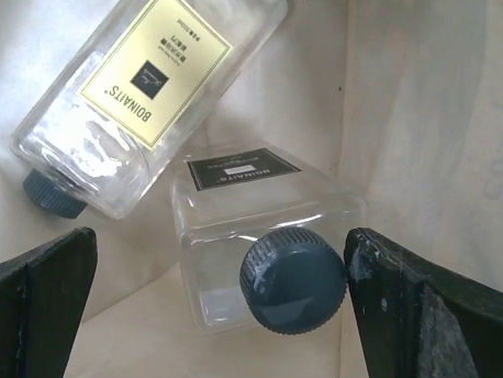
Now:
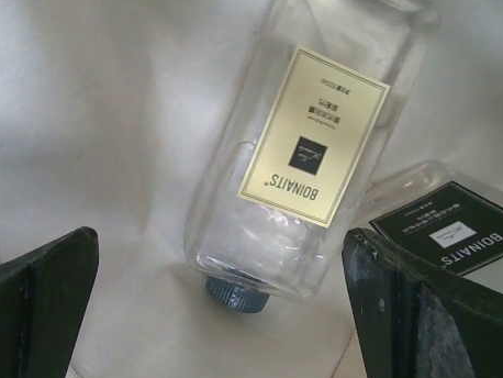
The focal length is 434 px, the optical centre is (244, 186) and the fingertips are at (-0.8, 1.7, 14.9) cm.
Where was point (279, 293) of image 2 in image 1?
[94, 203]
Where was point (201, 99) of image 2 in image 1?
[72, 13]
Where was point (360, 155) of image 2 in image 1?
[195, 96]
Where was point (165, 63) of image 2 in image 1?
out of view
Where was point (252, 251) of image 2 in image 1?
[77, 152]
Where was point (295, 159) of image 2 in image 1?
[138, 79]
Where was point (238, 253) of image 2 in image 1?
[64, 151]
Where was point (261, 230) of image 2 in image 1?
[89, 134]
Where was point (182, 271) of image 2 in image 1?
[5, 165]
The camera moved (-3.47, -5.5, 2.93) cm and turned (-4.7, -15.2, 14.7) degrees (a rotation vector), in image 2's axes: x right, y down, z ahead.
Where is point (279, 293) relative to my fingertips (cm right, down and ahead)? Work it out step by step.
Same point in image 1: (94, 203)
Lens distortion: small
With the camera's turn undone = (94, 203) rotated by (4.7, 15.2, -14.7) degrees = (218, 189)
Shift in y = 189 − 293 = -104 px
Pixels from centre = 189 − 186 = 3 px
Depth = (focal length × move down − pixels from centre × move ahead) ÷ shift = (434 × (-5.5) − 3 × 2.93) ÷ (-104) = (-2387 − 8.79) ÷ (-104) = -2395.79 ÷ (-104) = 23.0 cm
Right of the camera = (x − centre x) × depth ÷ focal length = (279 − 244) × 23.0 ÷ 434 = 1.9 cm
Down from the camera = (y − centre y) × depth ÷ focal length = (293 − 186) × 23.0 ÷ 434 = 5.7 cm
Offset = (right, down, depth) − fingertips = (1.9, 5.7, 23.0) − (-0.8, 1.7, 14.9) = (2.7, 4.0, 8.1) cm
Between the fingers? no
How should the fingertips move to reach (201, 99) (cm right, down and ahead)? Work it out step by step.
Same point in image 1: (72, 13)
Lens distortion: small
With the camera's turn undone = (72, 13) rotated by (4.7, 15.2, -14.7) degrees = (151, 19)
Shift in y = 19 − 99 = -80 px
Pixels from centre = 19 − 186 = -167 px
Depth = (focal length × move down − pixels from centre × move ahead) ÷ shift = (434 × (-5.5) − (-167) × 2.93) ÷ (-80) = (-2387 − (-489.31)) ÷ (-80) = -1897.69 ÷ (-80) = 23.7 cm
Right of the camera = (x − centre x) × depth ÷ focal length = (201 − 244) × 23.7 ÷ 434 = -2.3 cm
Down from the camera = (y − centre y) × depth ÷ focal length = (99 − 186) × 23.7 ÷ 434 = -4.8 cm
Offset = (right, down, depth) − fingertips = (-2.3, -4.8, 23.7) − (-0.8, 1.7, 14.9) = (-1.5, -6.5, 8.8) cm
Between the fingers? no
